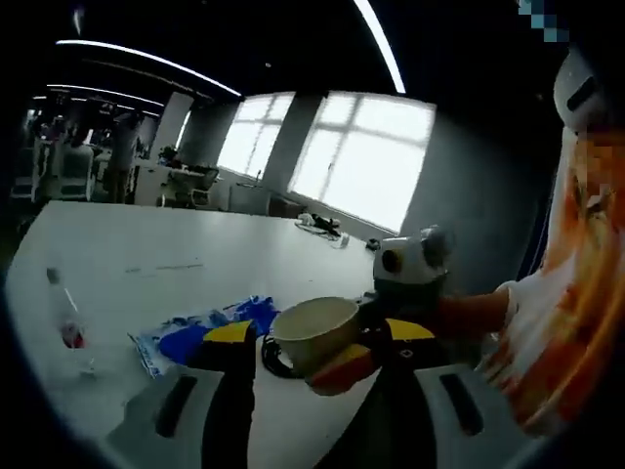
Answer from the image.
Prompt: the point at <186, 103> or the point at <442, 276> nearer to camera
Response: Out of the point at <186, 103> and the point at <442, 276>, closest to the camera is the point at <442, 276>.

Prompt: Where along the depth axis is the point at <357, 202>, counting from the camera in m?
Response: The distance from the camera to the point at <357, 202> is 2.65 meters.

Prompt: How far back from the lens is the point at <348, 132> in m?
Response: The point at <348, 132> sits 2.72 meters from the camera.

